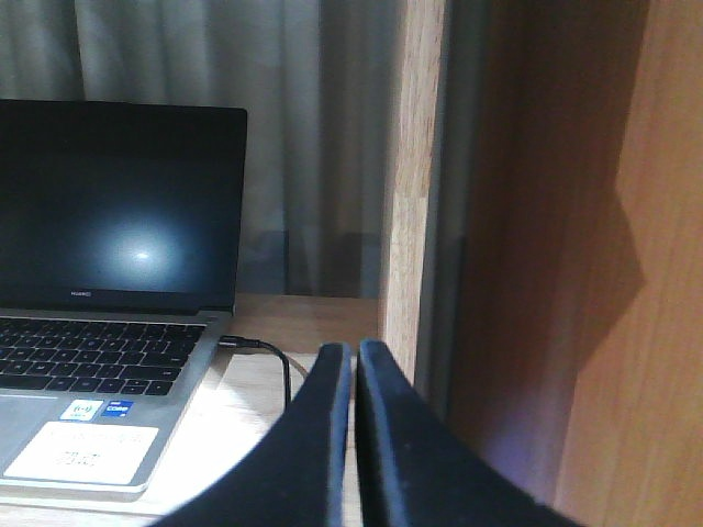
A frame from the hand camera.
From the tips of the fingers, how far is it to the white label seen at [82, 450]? 316 millimeters
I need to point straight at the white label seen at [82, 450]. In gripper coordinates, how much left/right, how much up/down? 174 millimeters to the left and 184 millimeters down
